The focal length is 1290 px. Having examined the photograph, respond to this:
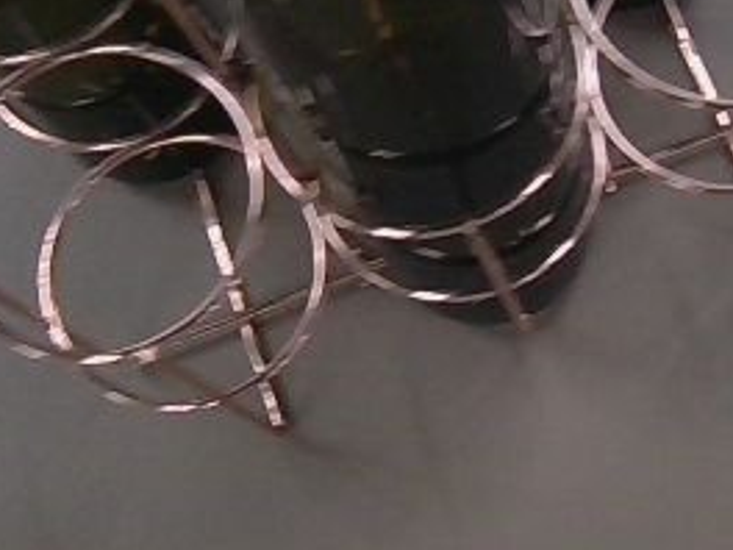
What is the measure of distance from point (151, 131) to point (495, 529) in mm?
172

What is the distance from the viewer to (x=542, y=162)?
1.145 feet

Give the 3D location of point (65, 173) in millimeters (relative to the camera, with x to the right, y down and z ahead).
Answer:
(-106, -36, 478)

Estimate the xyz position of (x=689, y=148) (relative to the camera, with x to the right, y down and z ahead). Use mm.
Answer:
(109, -43, 428)

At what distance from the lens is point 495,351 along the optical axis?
42.4cm

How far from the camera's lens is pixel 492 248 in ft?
1.213

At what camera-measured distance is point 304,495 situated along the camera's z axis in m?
0.424

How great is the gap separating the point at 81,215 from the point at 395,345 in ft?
0.409

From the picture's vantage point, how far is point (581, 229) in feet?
1.270

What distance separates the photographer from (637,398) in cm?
40.9

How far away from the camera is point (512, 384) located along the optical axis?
419mm

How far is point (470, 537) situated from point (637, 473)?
0.057 metres

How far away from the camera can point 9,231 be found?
0.476 meters

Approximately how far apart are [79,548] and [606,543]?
0.174m

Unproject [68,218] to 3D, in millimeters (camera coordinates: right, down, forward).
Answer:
(-104, -20, 471)

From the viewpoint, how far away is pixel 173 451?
43.9cm

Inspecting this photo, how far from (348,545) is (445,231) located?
0.125m
